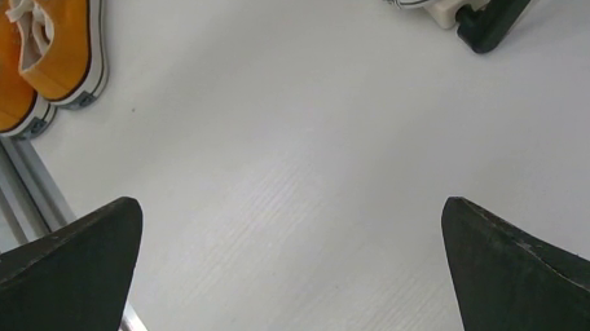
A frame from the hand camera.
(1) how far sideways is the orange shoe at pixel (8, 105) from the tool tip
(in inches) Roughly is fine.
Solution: 11 inches to the left
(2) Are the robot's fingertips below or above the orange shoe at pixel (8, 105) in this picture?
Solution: below
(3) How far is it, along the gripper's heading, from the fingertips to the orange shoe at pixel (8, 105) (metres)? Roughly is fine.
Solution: 0.26 metres
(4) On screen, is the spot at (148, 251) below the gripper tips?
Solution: yes
